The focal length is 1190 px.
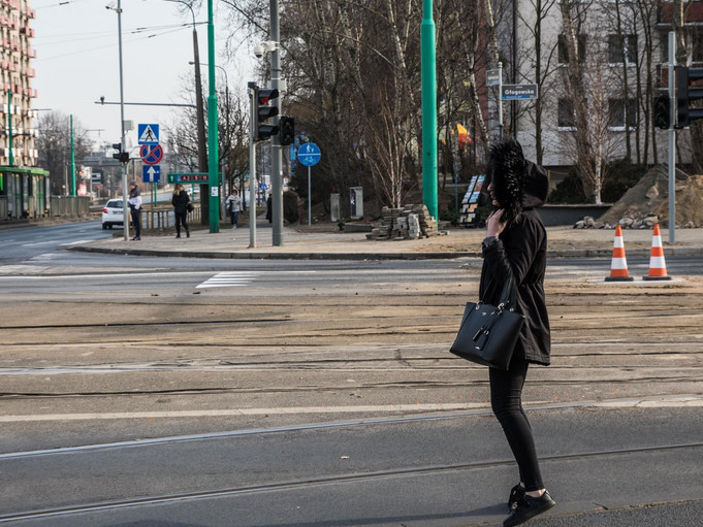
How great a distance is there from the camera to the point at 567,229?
31906 mm

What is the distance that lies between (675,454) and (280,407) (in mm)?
2640

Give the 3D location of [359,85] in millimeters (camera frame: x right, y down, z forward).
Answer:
(279, -6074, 40457)

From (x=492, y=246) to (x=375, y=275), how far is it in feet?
43.1

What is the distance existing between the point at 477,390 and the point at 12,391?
11.1ft

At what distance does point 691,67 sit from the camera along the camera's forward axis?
23990 mm

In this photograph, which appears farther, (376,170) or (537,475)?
(376,170)

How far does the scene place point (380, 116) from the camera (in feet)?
120

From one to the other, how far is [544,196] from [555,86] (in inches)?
1802

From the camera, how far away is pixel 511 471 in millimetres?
6061

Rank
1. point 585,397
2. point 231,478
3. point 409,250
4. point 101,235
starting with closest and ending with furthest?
point 231,478
point 585,397
point 409,250
point 101,235

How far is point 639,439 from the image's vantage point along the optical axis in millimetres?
6716

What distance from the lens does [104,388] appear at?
28.6 feet

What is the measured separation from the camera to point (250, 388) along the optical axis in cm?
860

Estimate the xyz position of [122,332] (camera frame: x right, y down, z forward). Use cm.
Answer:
(-233, 70, 1206)

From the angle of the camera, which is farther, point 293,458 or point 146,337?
point 146,337

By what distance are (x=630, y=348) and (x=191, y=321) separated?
195 inches

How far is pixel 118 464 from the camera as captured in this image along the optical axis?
635 centimetres

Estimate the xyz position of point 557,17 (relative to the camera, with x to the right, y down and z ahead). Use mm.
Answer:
(9754, -11660, 56386)

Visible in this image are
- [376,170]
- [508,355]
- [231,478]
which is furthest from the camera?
[376,170]

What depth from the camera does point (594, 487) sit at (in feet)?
18.8

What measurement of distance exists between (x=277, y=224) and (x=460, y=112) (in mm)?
25256

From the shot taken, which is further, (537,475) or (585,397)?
(585,397)
